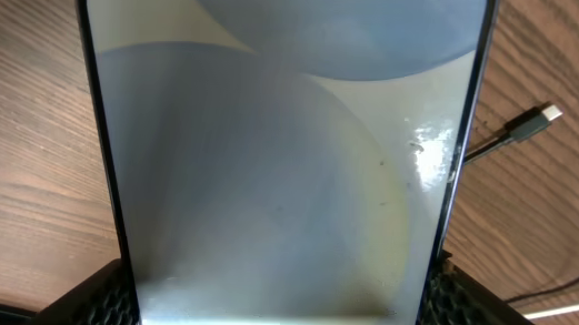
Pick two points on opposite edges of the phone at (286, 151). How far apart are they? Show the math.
Actual size ≈ 7.2 cm
Opposite edges: (102, 151), (462, 151)
Size in the image = 462 - 102 = 360 px
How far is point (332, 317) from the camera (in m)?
0.089
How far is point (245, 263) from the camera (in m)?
0.082
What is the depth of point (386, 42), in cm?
6.4
